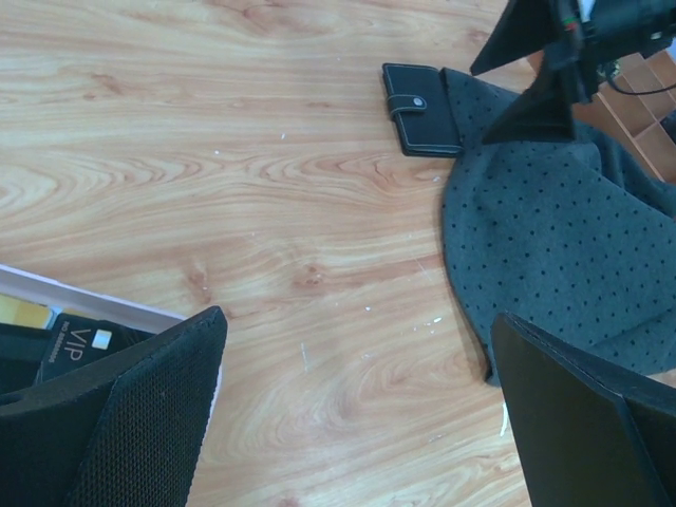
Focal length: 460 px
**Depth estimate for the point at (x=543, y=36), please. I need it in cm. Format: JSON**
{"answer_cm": 39.4}

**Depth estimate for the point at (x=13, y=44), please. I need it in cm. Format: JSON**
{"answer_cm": 35.8}

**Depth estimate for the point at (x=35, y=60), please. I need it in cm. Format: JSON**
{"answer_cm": 36.0}

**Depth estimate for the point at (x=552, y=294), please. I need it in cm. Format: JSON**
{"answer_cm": 43.3}

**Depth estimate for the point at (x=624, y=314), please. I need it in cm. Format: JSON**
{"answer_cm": 45.5}

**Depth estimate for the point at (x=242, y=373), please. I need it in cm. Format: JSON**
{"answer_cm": 33.5}

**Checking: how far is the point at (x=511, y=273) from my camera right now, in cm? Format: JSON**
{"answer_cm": 44.3}

